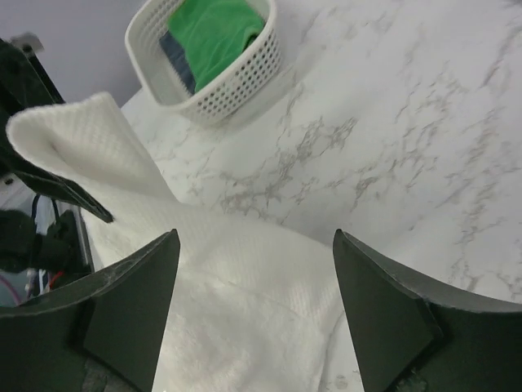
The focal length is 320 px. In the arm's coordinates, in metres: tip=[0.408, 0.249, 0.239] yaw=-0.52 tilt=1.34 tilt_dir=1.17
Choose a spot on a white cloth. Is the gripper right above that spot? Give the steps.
White cloth: pixel (280, 314)
Spot straight below the gripper: (353, 300)
Error right in the picture ≈ -0.068 m
Error up in the picture ≈ -0.015 m
Picture right, in the arm's axes = (cos(yaw), sin(yaw)) = (cos(-0.52), sin(-0.52)) = (0.868, -0.497)
Picture up, in the arm's axes = (-sin(yaw), cos(yaw)) = (0.497, 0.868)
Move = error right · picture right + error up · picture up = -0.068 · (0.868, -0.497) + (-0.015) · (0.497, 0.868) = (-0.066, 0.021) m
Target = tip + move = (0.408, 0.249) + (-0.066, 0.021) = (0.342, 0.270) m
Length of the move = √((-0.066)² + 0.021²) = 0.069 m
Lined up (within 0.02 m)? 0.069 ≥ 0.02, so no
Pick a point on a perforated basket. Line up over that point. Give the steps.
Perforated basket: pixel (220, 98)
Spot straight below the gripper: (353, 300)
Error right in the picture ≈ -0.147 m
Error up in the picture ≈ 0.295 m
Picture right, in the arm's axes = (cos(yaw), sin(yaw)) = (cos(-0.52), sin(-0.52)) = (0.868, -0.497)
Picture up, in the arm's axes = (-sin(yaw), cos(yaw)) = (0.497, 0.868)
Move = error right · picture right + error up · picture up = -0.147 · (0.868, -0.497) + 0.295 · (0.497, 0.868) = (0.019, 0.329) m
Target = tip + move = (0.408, 0.249) + (0.019, 0.329) = (0.427, 0.578) m
Length of the move = √(0.019² + 0.329²) = 0.330 m
Lined up to begin with (within 0.02 m)? 0.330 ≥ 0.02, so no
